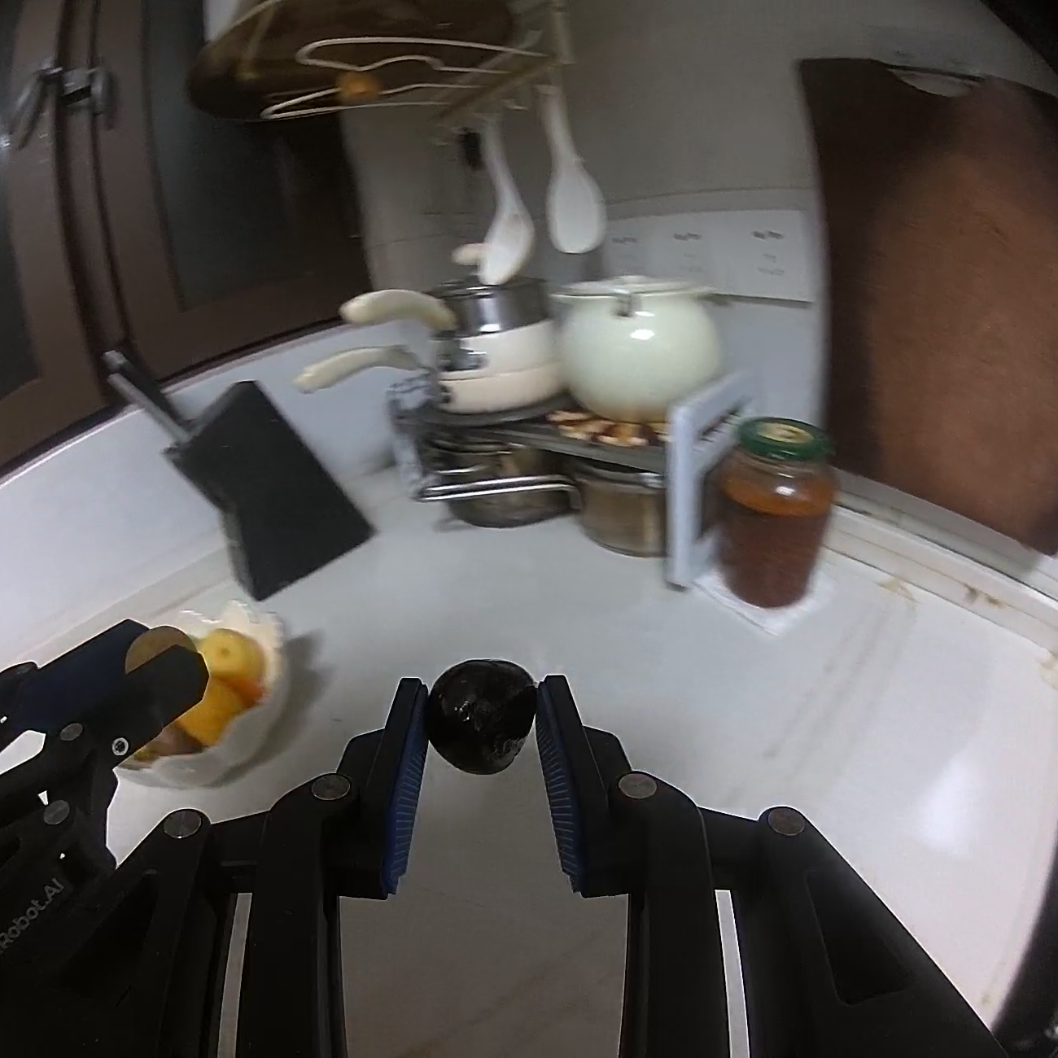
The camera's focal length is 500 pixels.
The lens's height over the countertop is 27.5 centimetres.
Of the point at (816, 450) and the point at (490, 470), the point at (490, 470) is lower.
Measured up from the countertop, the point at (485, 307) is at 25.0 centimetres.
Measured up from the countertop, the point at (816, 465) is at 13.1 centimetres.
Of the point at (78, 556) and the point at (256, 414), the point at (78, 556) is lower.
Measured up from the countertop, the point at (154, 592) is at 3.1 centimetres.
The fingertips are 17.8 centimetres off the countertop.
